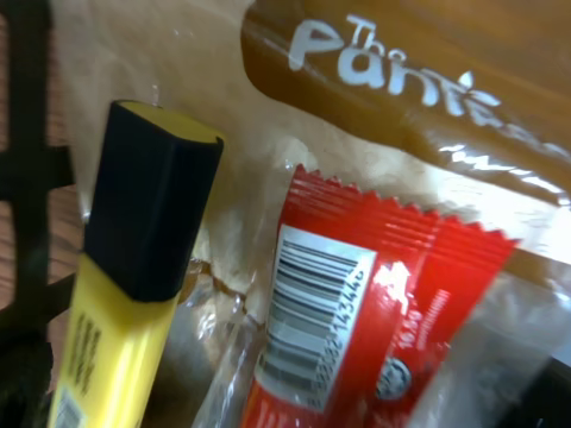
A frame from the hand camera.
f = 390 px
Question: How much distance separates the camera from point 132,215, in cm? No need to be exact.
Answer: 7 centimeters

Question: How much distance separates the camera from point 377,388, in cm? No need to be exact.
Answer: 7 centimeters

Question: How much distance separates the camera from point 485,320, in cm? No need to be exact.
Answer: 7 centimeters

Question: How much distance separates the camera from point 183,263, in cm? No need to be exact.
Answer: 7 centimeters

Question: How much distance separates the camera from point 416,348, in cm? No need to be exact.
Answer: 7 centimeters

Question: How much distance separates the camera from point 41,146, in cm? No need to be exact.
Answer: 8 centimeters

